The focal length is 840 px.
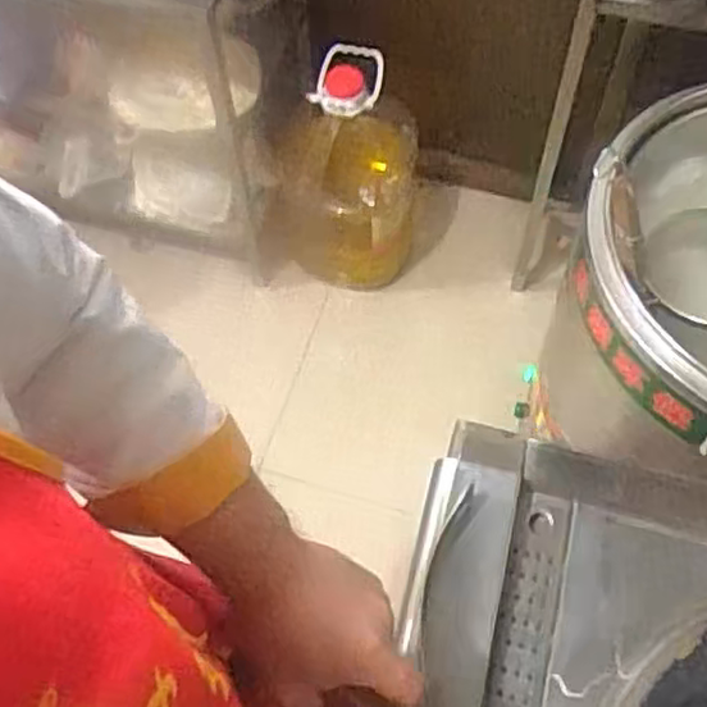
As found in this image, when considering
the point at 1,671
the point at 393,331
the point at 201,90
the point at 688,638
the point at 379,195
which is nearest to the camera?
the point at 1,671

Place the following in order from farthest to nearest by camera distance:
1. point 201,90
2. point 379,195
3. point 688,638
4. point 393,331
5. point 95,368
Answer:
point 393,331
point 379,195
point 201,90
point 688,638
point 95,368

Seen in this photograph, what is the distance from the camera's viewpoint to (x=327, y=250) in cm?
185.3

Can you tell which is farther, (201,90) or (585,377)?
(585,377)

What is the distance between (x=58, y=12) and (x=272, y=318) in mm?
776

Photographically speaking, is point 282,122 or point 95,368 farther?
point 282,122

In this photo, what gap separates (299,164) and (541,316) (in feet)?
2.010

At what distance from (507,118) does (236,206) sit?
0.671 metres

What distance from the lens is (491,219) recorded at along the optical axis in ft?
6.913

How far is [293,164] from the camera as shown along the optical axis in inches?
65.00

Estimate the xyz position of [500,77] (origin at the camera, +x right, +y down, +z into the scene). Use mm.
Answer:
(329, -620, 1826)

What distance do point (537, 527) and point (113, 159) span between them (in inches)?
46.91

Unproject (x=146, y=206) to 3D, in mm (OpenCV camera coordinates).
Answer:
(-445, -317, 1795)

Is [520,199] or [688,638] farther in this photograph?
[520,199]

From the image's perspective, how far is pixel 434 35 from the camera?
186.6 cm

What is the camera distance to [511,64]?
5.827 feet

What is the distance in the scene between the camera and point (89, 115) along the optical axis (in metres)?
1.545

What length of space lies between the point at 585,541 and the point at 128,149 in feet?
3.893

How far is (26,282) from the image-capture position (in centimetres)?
42.7

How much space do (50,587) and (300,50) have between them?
1.362m

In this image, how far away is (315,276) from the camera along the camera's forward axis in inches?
76.04

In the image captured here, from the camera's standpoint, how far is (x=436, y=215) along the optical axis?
70.34 inches

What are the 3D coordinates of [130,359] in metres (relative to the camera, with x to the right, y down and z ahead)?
(-0.138, 0.003, 0.523)
